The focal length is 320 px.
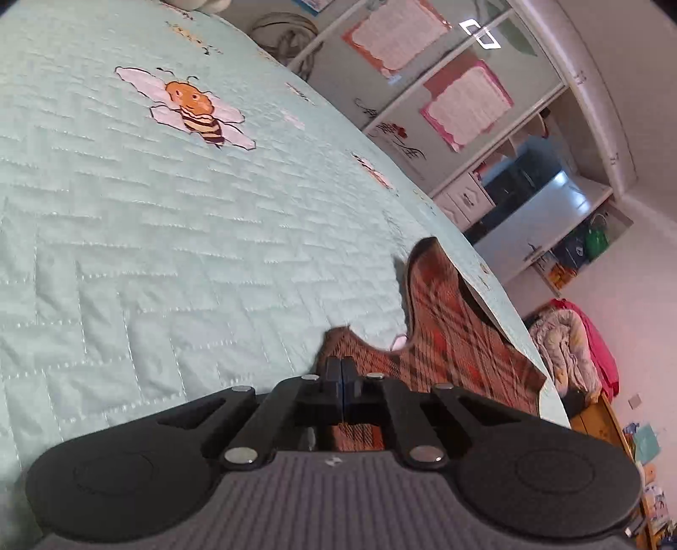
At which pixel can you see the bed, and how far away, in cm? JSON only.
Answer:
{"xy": [148, 254], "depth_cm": 11.0}

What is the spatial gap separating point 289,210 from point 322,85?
77.67 inches

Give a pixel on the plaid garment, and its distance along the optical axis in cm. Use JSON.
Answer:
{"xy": [444, 339], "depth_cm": 28.8}

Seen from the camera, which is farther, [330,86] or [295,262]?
[330,86]

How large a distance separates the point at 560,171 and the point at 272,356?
12.792 ft

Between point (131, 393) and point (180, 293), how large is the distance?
47 mm

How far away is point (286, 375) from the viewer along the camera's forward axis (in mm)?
127

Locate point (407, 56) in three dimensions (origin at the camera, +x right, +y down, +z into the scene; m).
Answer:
(0.482, -1.496, 1.598)

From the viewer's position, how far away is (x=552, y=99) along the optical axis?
5.289 feet

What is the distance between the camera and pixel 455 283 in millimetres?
410

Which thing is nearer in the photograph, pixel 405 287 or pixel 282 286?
pixel 282 286

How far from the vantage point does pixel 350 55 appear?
1.61 metres

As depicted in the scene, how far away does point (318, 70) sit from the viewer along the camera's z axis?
167.9cm

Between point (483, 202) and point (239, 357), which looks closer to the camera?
point (239, 357)

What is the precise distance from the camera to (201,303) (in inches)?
4.60

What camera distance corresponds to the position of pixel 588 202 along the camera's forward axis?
81.64 inches

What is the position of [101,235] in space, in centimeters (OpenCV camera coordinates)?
(-8.8, -2.0, 9.5)

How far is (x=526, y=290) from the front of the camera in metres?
2.51

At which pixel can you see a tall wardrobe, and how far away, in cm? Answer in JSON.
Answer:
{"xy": [444, 106], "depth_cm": 178.0}

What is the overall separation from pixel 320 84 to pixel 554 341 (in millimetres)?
2142
